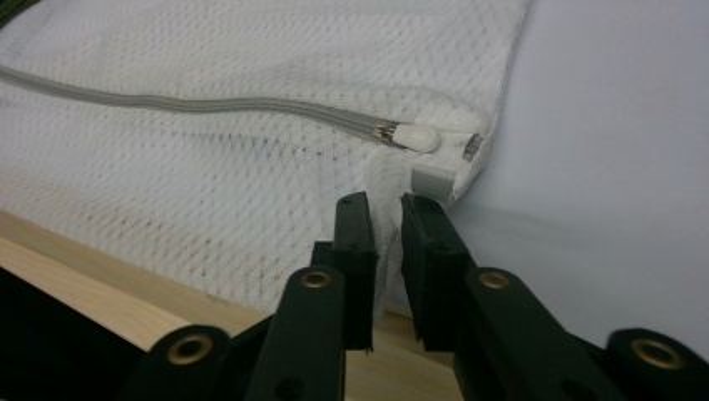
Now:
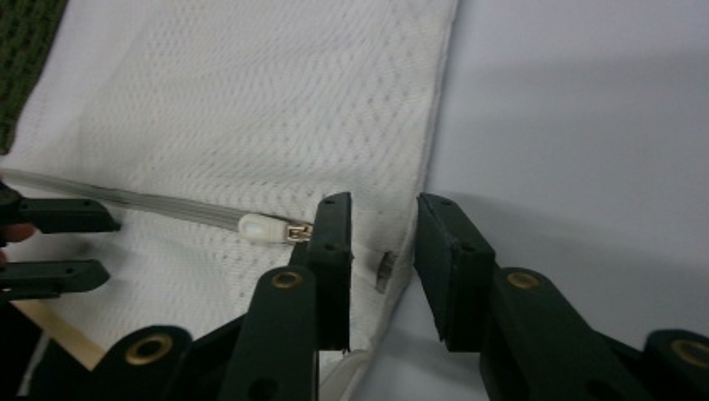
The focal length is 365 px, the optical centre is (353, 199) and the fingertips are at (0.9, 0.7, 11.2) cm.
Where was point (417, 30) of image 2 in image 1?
[503, 4]
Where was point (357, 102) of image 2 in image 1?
[445, 45]
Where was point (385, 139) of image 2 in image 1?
[469, 72]
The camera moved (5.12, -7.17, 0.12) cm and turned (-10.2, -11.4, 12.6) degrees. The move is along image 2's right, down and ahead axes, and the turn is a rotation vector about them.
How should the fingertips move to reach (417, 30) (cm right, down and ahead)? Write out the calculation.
In image 1: (503, 4)
Lens distortion: small
Without the rotation = (503, 4) rotated by (10.2, 11.4, -12.6) degrees = (557, -164)
Parallax in y = -164 - 30 = -194 px
Pixels from centre = -164 - 199 = -363 px
Depth = (focal length * move down - pixels from centre * move ahead) / parallax = (365 * (-7.17) - (-363) * 0.12) / (-194) = (-2617.05 - (-43.56)) / (-194) = -2573.49 / (-194) = 13.3 cm
Right of the camera = (x - centre x) * depth / focal length = (417 - 353) * 13.3 / 365 = 2.3 cm
Down from the camera = (y - centre y) * depth / focal length = (30 - 199) * 13.3 / 365 = -6.2 cm
From the fingertips = (right, down, depth) - fingertips = (2.3, -6.2, 13.3) - (0.9, 0.7, 11.2) = (1.4, -6.9, 2.1) cm
Between the fingers? no
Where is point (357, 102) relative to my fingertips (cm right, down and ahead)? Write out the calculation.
In image 1: (445, 45)
Lens distortion: small
Without the rotation = (445, 45) rotated by (10.2, 11.4, -12.6) degrees = (490, -82)
Parallax in y = -82 - 102 = -184 px
Pixels from centre = -82 - 199 = -281 px
Depth = (focal length * move down - pixels from centre * move ahead) / parallax = (365 * (-7.17) - (-281) * 0.12) / (-184) = (-2617.05 - (-33.72)) / (-184) = -2583.33 / (-184) = 14.0 cm
Right of the camera = (x - centre x) * depth / focal length = (357 - 353) * 14.0 / 365 = 0.2 cm
Down from the camera = (y - centre y) * depth / focal length = (102 - 199) * 14.0 / 365 = -3.7 cm
From the fingertips = (right, down, depth) - fingertips = (0.2, -3.7, 14.0) - (0.9, 0.7, 11.2) = (-0.7, -4.4, 2.8) cm
Between the fingers? no
